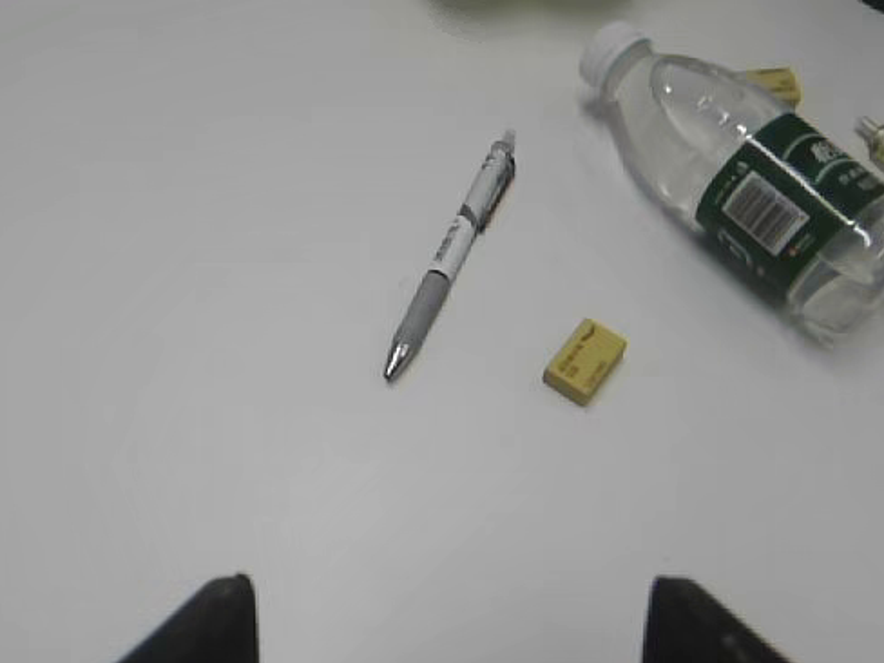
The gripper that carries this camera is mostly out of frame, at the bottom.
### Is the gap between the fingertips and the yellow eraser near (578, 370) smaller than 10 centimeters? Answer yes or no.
no

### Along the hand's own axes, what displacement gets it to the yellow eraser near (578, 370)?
right: 5.8 centimeters / down: 4.8 centimeters / forward: 24.7 centimeters

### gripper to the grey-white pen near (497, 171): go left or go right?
right

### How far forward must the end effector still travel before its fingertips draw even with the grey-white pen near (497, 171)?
about 32.6 centimeters

